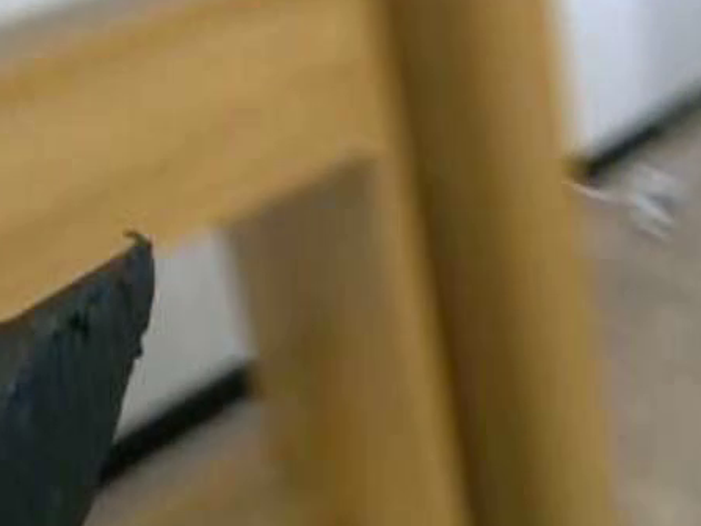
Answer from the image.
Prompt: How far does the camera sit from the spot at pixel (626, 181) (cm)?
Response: ~137.4 cm

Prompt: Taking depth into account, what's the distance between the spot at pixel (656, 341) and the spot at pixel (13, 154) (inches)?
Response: ~32.6 in

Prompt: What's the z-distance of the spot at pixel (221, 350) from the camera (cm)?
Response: ~110.7 cm

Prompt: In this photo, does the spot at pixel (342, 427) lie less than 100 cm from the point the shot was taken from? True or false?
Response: true

